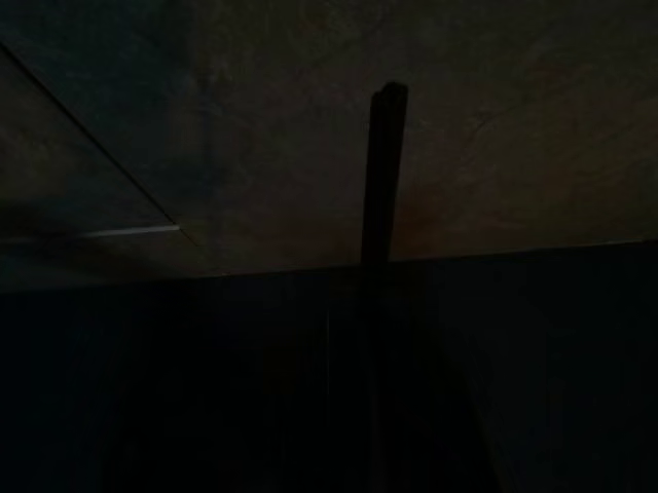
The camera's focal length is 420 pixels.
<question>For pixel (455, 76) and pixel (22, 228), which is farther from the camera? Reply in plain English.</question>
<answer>It would be pixel (22, 228).</answer>
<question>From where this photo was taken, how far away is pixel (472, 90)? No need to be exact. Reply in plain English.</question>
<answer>I'd estimate 8 inches.</answer>
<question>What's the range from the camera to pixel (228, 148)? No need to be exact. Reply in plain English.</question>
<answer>I'd estimate 10 inches.</answer>
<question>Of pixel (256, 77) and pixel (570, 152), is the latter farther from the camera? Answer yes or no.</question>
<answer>Yes</answer>
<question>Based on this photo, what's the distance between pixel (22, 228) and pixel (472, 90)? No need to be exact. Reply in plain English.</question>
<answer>Around 15 inches, point to point.</answer>
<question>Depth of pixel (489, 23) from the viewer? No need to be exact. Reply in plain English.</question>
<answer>7 inches, roughly.</answer>
